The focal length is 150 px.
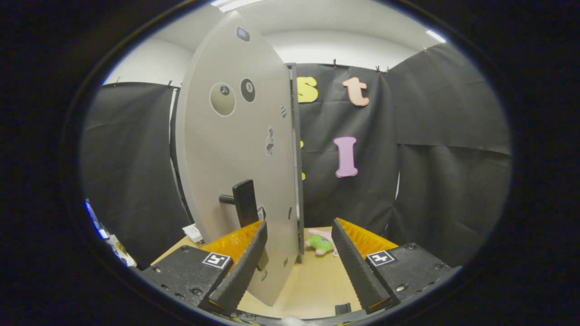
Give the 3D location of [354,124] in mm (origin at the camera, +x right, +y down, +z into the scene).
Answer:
(413, -317, 905)

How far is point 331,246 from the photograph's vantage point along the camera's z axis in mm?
624

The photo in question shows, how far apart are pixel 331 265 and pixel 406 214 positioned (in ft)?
2.415

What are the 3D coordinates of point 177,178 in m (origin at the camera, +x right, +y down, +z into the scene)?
(-0.980, 0.130, 0.924)

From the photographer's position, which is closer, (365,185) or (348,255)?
(348,255)

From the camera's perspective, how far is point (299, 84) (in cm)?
88.9

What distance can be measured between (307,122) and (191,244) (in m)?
1.224

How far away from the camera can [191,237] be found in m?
0.560

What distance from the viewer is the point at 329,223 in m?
1.040

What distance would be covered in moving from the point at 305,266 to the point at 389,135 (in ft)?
3.604

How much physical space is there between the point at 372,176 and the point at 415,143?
43.7 centimetres

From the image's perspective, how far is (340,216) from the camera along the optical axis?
1023mm

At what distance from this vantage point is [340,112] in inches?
35.53

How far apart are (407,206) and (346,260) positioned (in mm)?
1110

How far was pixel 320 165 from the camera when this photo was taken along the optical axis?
3.197 ft

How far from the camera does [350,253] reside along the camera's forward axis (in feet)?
0.294

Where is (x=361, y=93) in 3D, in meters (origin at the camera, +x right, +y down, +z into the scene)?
(0.491, -0.590, 0.857)

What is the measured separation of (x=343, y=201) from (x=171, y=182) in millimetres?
1370

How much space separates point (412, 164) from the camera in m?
0.772

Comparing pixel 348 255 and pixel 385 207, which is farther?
pixel 385 207
